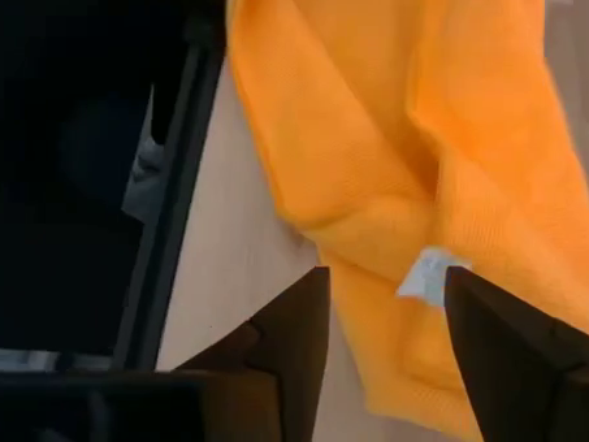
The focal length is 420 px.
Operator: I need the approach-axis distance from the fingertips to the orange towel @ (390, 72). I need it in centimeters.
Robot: 12.9 centimeters
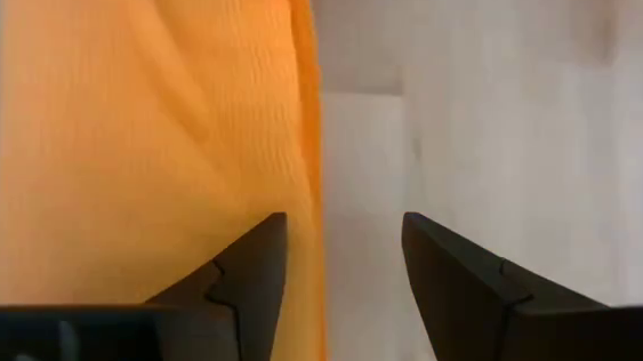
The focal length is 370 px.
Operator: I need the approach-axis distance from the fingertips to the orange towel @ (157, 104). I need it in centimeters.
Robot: 2.2 centimeters
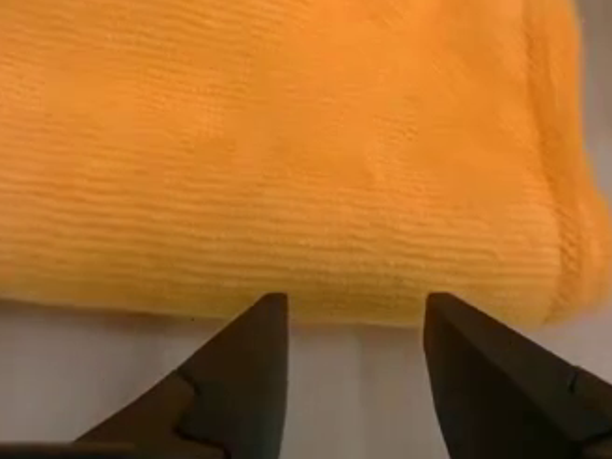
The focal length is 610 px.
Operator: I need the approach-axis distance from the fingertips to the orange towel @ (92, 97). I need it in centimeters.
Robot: 2.1 centimeters
